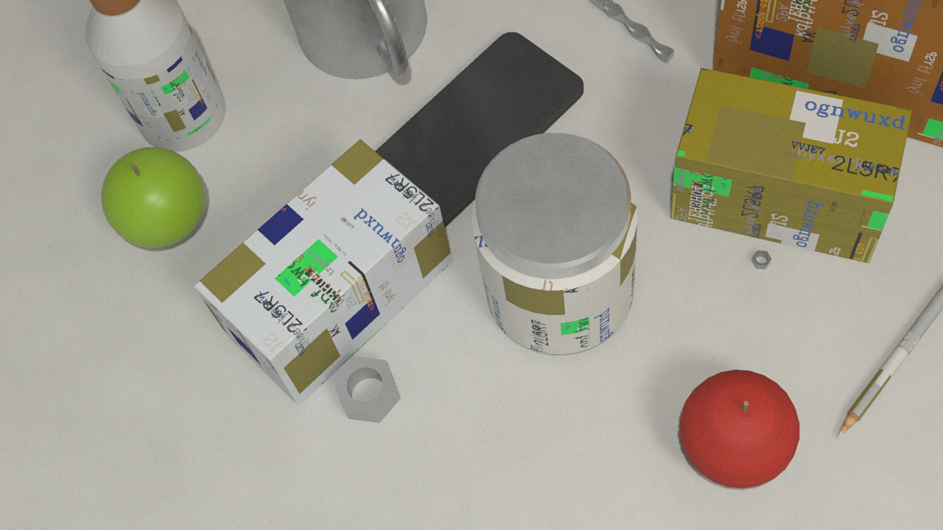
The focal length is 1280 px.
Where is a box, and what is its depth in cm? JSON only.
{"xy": [328, 270], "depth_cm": 69.8}
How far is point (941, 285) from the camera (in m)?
0.736
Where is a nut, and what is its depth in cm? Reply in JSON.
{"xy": [362, 372], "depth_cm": 73.6}
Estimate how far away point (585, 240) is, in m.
0.645
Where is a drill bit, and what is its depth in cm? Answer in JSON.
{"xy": [635, 28], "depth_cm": 82.7}
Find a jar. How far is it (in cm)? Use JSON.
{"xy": [556, 242], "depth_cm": 64.6}
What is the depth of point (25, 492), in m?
0.734
